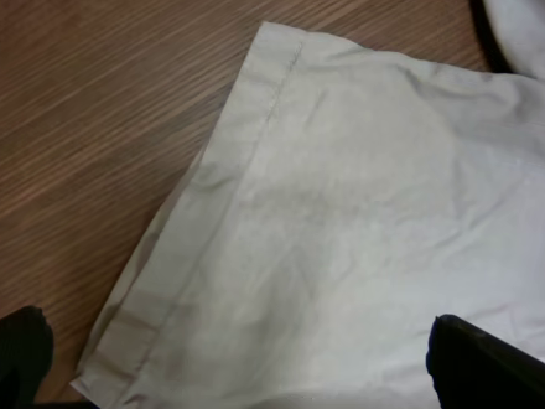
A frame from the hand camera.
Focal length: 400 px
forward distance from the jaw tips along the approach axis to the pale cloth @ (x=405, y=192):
15.5cm
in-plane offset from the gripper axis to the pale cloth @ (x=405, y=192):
10.4cm right; 4.3cm down
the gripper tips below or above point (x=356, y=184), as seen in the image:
below
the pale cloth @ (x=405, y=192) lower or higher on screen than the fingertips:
higher
